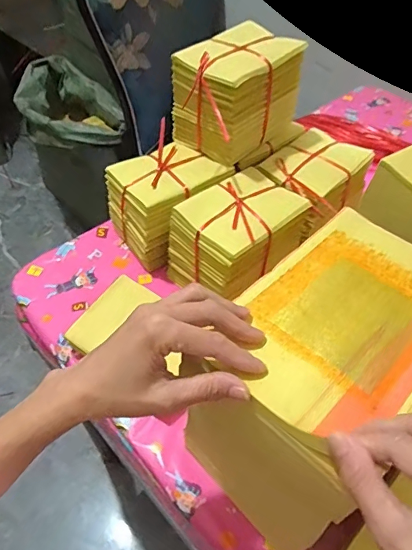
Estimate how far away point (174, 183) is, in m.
0.626
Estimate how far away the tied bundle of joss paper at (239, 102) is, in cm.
65.2
